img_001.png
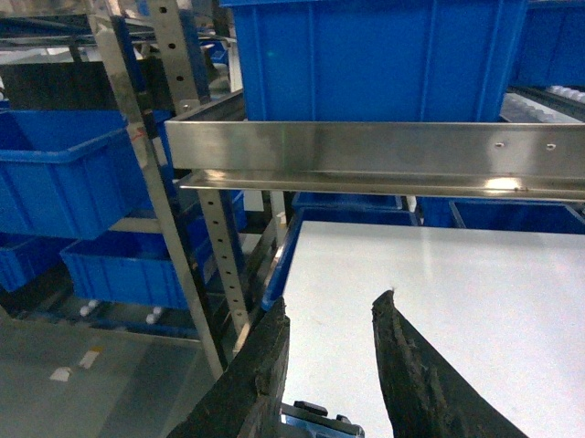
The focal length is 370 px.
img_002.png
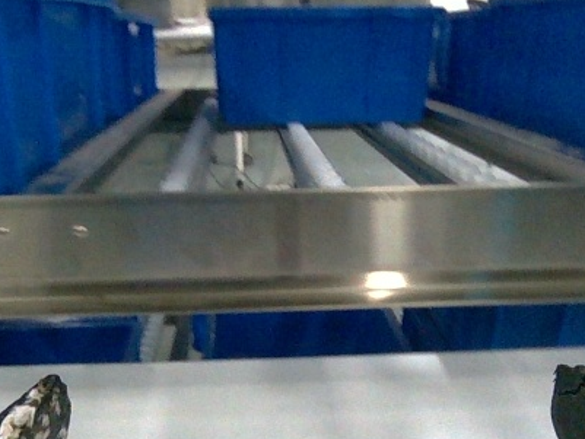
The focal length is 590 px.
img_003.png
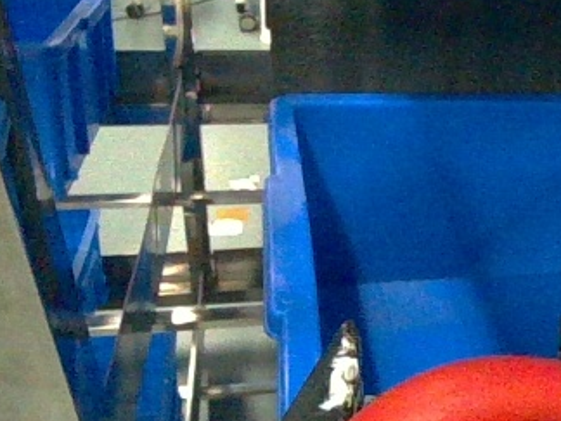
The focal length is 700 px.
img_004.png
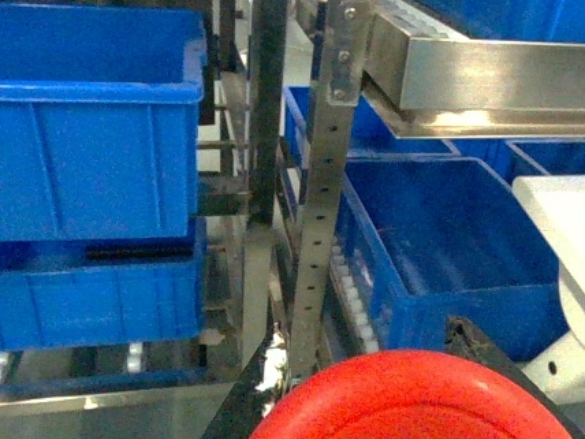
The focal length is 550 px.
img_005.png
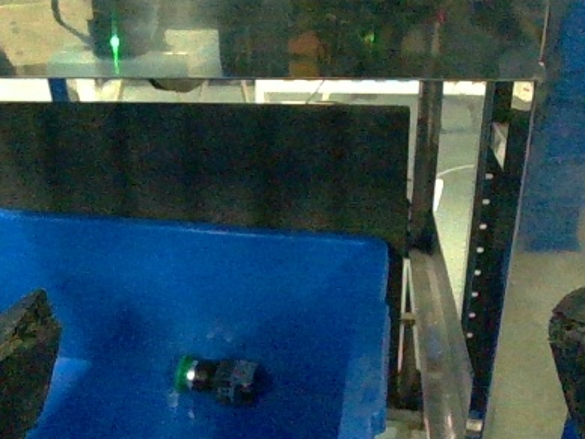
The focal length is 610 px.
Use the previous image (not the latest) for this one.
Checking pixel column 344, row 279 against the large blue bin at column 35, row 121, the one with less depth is the large blue bin at column 35, row 121.
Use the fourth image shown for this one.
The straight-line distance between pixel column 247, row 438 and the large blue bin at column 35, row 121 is 46.1 cm.
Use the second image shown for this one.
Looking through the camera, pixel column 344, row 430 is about 45.5 cm away.
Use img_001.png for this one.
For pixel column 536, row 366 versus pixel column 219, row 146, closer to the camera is pixel column 536, row 366.
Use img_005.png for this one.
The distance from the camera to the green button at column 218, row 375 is 58.7 cm.
